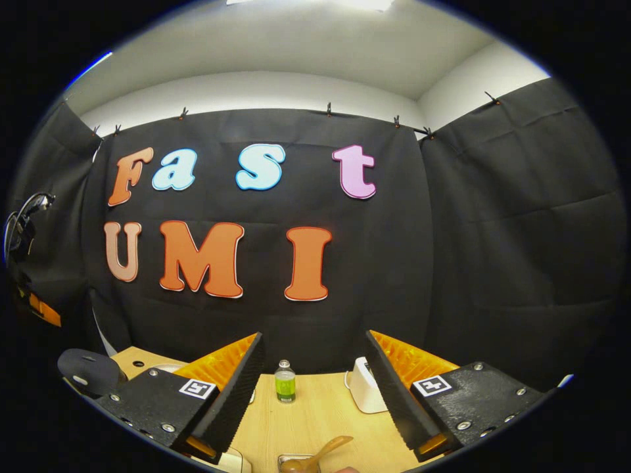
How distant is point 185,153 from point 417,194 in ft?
3.797

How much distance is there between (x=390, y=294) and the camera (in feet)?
2.738

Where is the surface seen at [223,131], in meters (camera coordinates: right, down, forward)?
(-0.443, -0.587, 0.830)

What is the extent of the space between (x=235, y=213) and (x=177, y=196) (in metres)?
0.302

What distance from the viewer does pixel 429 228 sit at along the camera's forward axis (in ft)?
3.004

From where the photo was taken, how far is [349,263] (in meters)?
0.835

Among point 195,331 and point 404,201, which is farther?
point 404,201

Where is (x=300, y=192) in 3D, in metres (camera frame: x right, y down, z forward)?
(-0.063, -0.202, 0.839)

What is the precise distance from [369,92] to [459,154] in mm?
1444

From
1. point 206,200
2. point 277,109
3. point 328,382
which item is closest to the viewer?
point 328,382

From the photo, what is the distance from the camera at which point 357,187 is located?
88.7cm

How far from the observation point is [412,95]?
1.766 m

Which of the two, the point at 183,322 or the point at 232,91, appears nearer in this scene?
the point at 183,322

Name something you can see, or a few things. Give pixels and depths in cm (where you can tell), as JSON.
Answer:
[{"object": "bottle", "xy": [284, 381], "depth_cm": 47.0}, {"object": "holder", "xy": [362, 393], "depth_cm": 43.8}, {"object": "wooden spoon", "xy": [317, 452]}]

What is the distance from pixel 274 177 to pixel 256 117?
0.431 metres

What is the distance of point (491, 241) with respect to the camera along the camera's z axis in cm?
59.3

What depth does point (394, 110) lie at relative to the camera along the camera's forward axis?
1597 mm

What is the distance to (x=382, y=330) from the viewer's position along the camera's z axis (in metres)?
0.806
